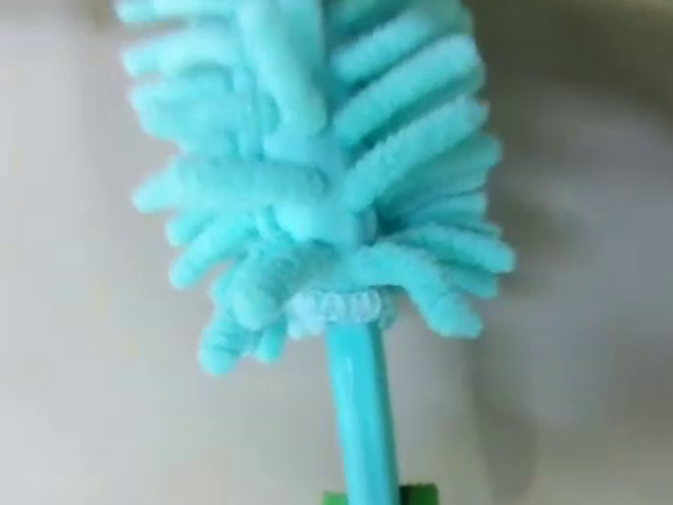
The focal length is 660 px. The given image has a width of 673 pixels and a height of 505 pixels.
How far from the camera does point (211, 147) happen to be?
110 mm

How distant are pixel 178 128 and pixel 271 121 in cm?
1.8

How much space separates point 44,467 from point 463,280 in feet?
0.916

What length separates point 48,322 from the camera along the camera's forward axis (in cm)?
29.2

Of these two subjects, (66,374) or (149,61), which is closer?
(149,61)

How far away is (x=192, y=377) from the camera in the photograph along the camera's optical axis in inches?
10.05

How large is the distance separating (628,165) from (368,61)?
4.49 inches

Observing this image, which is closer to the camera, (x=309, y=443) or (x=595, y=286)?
(x=595, y=286)

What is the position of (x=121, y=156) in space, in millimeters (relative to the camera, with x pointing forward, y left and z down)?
(264, 89, -41)

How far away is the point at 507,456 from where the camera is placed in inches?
7.96

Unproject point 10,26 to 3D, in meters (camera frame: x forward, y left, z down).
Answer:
(0.296, 0.165, -0.117)

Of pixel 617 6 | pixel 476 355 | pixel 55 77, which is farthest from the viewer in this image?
pixel 55 77

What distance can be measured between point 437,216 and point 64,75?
0.232m

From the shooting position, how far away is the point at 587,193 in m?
0.187

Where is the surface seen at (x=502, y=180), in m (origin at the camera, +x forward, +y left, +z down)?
(0.199, -0.051, -0.023)

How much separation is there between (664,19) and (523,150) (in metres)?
0.061

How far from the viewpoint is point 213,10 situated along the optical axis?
0.108m

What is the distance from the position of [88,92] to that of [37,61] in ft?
0.142

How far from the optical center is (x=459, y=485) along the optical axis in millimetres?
210

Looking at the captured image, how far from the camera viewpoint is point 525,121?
194mm

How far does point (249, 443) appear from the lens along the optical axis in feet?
0.806

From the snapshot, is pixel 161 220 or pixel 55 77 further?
pixel 55 77

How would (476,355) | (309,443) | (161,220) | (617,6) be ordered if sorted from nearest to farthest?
(617,6), (476,355), (309,443), (161,220)
